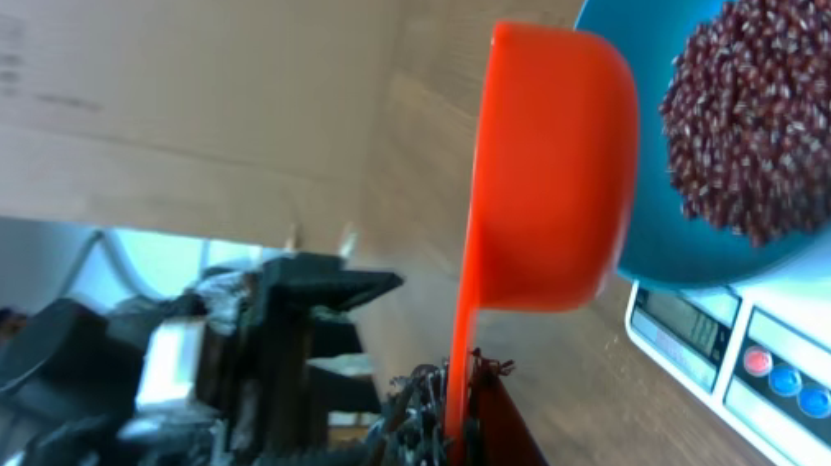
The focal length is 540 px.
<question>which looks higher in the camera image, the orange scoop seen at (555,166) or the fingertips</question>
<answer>The orange scoop seen at (555,166).</answer>
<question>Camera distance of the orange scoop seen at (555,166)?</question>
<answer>3.7 in.</answer>
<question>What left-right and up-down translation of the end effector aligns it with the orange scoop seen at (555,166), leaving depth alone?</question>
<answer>Right 0.6 in, then up 1.5 in.</answer>
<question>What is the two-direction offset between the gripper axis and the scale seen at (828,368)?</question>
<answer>Right 5.8 in, then down 3.2 in.</answer>
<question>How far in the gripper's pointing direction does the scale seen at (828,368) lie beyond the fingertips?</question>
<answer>3.8 in.</answer>
